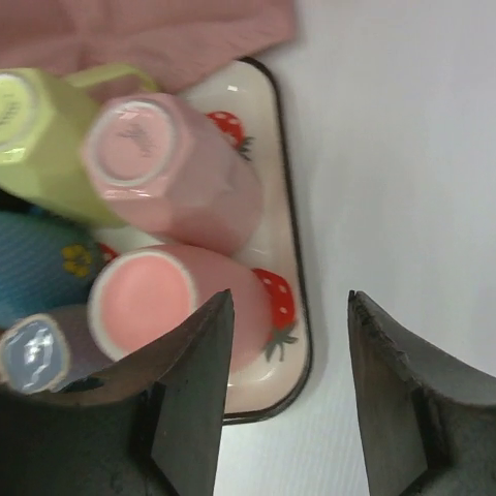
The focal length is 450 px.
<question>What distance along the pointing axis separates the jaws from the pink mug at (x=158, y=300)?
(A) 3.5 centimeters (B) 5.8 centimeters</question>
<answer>A</answer>
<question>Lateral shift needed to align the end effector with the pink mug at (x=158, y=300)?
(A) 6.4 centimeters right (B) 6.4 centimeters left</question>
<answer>B</answer>
